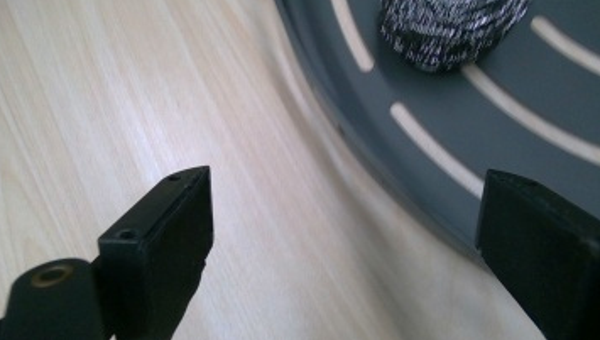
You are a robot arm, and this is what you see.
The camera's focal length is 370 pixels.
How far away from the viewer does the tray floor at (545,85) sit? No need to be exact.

Roughly 17 centimeters.

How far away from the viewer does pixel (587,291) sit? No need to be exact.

Roughly 6 centimeters.

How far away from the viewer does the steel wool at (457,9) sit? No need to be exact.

Roughly 14 centimeters.

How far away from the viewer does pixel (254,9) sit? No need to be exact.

Roughly 19 centimeters.

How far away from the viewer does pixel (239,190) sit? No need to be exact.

Roughly 18 centimeters.

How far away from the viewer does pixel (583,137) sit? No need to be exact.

Roughly 16 centimeters.

